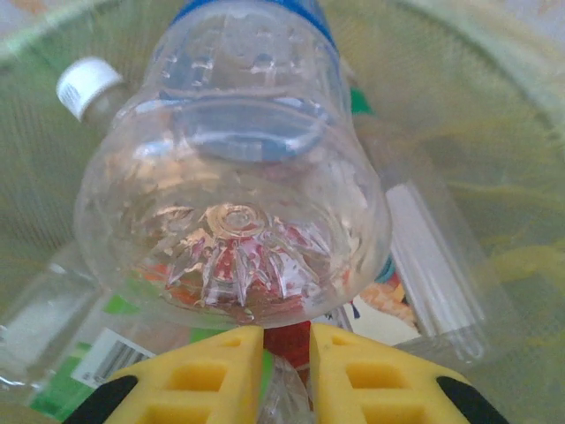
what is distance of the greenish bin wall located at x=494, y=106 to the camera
That's 13.4 cm.

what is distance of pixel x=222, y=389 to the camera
That's 6.0 cm.

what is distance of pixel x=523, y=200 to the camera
That's 13.6 cm.

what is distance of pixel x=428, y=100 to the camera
That's 15.5 cm.

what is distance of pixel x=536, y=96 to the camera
That's 12.4 cm.

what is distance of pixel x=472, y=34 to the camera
That's 13.3 cm.

